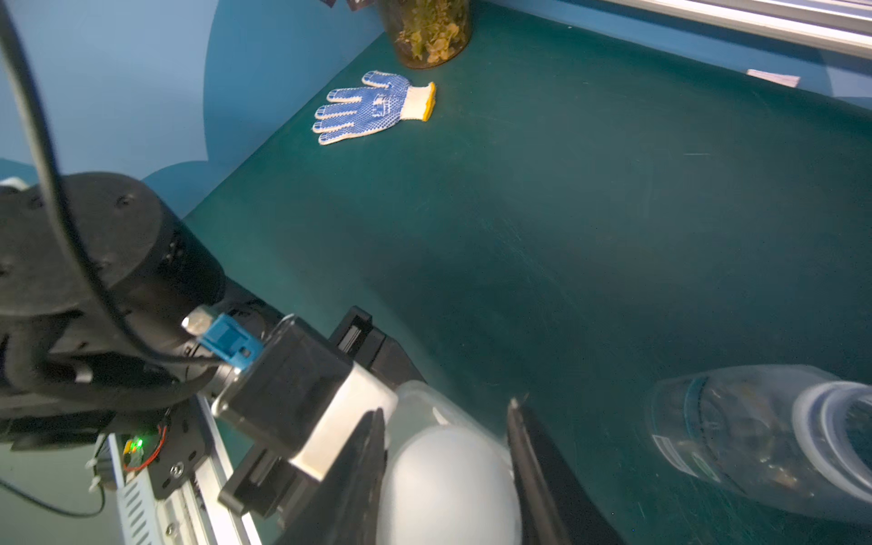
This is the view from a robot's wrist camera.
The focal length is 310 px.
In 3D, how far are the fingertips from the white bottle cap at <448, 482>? Approx. 0.8 in
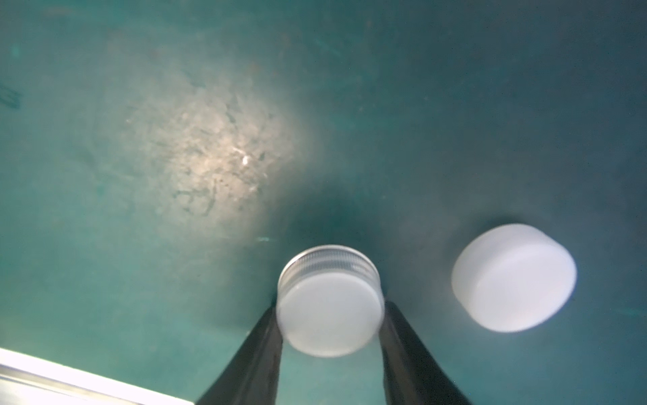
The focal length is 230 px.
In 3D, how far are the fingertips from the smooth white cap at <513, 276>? Approx. 2.8 in
